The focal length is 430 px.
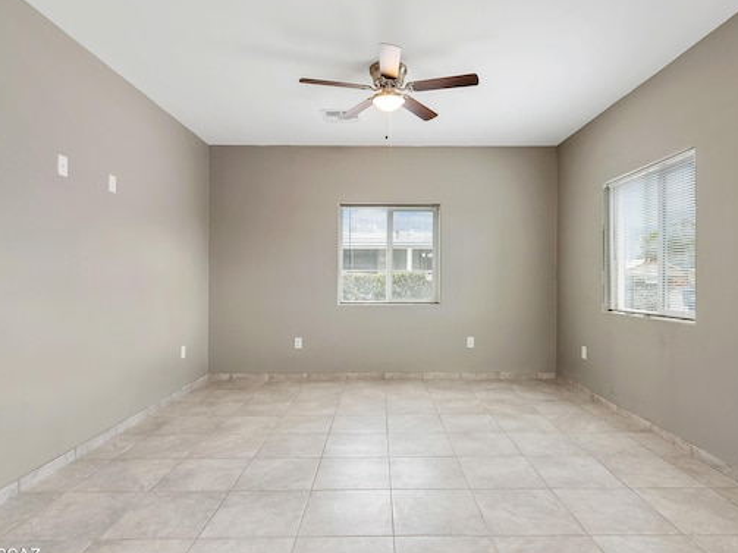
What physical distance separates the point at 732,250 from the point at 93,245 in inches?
160

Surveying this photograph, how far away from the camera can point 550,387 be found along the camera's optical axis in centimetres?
456

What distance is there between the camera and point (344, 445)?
3.03 meters

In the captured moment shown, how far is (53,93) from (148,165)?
111cm

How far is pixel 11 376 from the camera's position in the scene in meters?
2.35

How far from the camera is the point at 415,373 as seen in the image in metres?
4.99

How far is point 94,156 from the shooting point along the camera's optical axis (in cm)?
301

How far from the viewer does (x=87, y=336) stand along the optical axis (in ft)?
9.63

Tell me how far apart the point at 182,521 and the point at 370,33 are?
9.51 ft

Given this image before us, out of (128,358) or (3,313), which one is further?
(128,358)

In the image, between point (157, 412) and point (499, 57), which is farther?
point (157, 412)

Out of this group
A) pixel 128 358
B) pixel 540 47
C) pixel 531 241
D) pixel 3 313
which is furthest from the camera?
pixel 531 241

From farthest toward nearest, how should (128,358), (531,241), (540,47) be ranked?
(531,241)
(128,358)
(540,47)

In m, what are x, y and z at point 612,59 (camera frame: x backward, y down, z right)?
(-2.92, -1.52, 1.70)

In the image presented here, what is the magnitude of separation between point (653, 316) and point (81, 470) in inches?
161

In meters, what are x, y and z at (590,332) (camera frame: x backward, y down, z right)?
(-4.19, 0.55, 2.20)

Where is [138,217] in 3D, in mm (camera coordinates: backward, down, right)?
(-3569, -482, -1886)

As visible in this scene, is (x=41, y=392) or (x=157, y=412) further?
(x=157, y=412)

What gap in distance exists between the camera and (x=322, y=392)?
446cm

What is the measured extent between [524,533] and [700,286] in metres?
1.96

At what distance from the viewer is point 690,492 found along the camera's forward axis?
7.51 ft

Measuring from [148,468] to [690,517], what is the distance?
2.98m

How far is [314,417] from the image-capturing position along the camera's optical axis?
3663 millimetres
